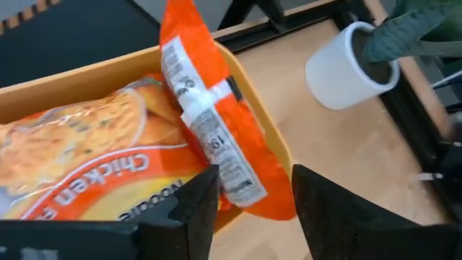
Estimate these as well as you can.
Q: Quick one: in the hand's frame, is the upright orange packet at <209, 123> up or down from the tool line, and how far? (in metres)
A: Move the gripper 0.021 m up.
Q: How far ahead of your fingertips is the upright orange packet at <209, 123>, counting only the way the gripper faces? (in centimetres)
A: 1.0 cm more.
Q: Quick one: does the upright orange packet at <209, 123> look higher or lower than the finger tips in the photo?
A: The upright orange packet at <209, 123> is higher in the photo.
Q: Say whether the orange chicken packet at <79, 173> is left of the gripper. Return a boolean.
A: True
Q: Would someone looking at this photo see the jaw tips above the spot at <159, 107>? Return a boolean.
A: False.
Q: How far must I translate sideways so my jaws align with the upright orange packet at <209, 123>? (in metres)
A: Just about 0.021 m to the left.
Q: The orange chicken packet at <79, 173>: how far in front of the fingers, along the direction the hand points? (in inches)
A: Approx. 0.2 in.
